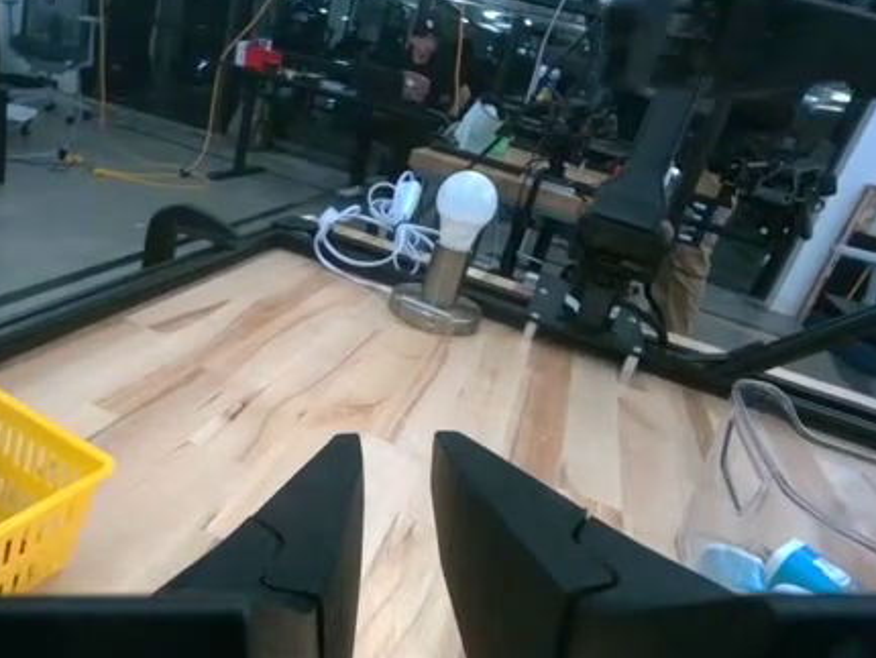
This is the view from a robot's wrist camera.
- Lining up with the yellow slotted plastic tray at pixel (43, 469) — what's the left/right and up/down move for the gripper?
- Move 144 mm to the left and 96 mm down to align with the yellow slotted plastic tray at pixel (43, 469).
- In the direction the gripper is pointing, how far off is the yellow slotted plastic tray at pixel (43, 469)?
- Around 158 mm to go.
